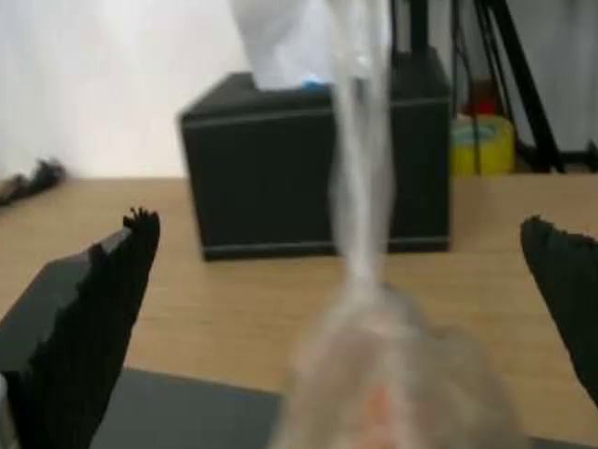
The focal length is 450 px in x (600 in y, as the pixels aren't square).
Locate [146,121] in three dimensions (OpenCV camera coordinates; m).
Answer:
(-0.186, -0.093, 0.548)

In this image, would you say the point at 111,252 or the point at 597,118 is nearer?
the point at 111,252

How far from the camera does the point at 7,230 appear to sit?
50.2 centimetres

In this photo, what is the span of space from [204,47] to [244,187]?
0.667ft

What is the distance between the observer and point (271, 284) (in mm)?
331

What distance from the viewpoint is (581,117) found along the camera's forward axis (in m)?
2.291

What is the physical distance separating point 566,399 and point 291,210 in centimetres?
20.0

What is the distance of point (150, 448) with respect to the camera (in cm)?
22.9

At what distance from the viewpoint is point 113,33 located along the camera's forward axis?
1.723ft

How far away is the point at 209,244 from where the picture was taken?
0.371 metres

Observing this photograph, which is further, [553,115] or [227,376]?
[553,115]

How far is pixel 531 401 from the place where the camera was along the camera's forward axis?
21.4cm

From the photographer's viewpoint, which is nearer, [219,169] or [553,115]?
[219,169]

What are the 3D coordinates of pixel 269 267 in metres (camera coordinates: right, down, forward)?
(-0.023, 0.025, 0.351)

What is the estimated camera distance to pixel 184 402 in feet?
0.823

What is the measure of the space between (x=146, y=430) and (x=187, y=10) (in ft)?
1.174

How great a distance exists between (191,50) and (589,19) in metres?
2.330

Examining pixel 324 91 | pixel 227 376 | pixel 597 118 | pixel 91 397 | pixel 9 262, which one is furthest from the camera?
pixel 597 118

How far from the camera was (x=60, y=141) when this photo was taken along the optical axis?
23.64 inches

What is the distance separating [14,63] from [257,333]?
1.640 ft

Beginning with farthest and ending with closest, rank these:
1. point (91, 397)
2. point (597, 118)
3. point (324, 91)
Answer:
1. point (597, 118)
2. point (324, 91)
3. point (91, 397)

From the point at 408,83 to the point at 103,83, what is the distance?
396 millimetres

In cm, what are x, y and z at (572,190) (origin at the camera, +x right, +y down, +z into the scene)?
(22.8, -2.1, 37.0)
